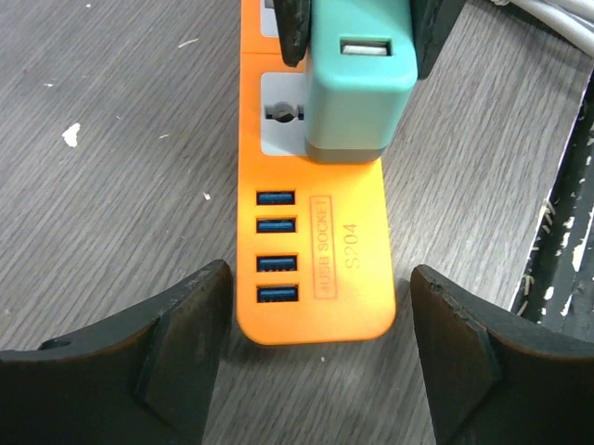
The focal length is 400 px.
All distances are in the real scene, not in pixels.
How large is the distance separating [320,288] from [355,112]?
5.2 cm

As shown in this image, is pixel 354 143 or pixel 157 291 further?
pixel 157 291

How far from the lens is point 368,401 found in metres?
0.140

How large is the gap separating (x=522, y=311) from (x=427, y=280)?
0.059 meters

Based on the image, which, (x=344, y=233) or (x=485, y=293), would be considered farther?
(x=485, y=293)

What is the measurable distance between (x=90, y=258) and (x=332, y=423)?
10.7 cm

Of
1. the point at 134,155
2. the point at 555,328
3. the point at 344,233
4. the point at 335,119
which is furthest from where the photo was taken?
the point at 134,155

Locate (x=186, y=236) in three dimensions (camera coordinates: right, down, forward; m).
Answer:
(-0.042, 0.006, 0.158)

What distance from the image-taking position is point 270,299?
0.120m

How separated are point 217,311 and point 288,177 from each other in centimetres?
4.9

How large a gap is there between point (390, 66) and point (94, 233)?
12.6cm

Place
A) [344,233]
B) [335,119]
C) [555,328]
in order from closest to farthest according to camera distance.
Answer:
[335,119]
[344,233]
[555,328]

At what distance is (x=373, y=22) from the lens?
0.097 m

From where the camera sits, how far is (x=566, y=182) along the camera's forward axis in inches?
6.60

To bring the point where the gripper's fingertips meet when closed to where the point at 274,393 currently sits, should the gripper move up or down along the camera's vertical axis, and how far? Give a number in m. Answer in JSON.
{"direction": "down", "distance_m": 0.041}

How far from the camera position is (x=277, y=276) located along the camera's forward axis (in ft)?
0.398

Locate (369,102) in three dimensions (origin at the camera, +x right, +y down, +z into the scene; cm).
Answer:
(1.8, -3.0, 9.8)

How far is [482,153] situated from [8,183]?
19.5cm

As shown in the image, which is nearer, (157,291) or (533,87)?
(157,291)

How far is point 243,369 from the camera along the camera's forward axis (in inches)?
5.65

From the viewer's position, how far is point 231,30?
0.189 m

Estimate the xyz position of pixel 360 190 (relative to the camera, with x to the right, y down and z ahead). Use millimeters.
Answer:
(21, -10, 130)

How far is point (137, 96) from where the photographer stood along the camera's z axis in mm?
178

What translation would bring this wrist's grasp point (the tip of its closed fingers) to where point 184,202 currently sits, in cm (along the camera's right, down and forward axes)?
(-5.3, -2.7, 1.4)

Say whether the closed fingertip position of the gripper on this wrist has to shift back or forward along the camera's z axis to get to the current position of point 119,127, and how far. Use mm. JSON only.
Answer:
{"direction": "forward", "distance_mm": 24}

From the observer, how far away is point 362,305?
4.64 inches

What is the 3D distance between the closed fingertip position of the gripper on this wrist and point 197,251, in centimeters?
4.8
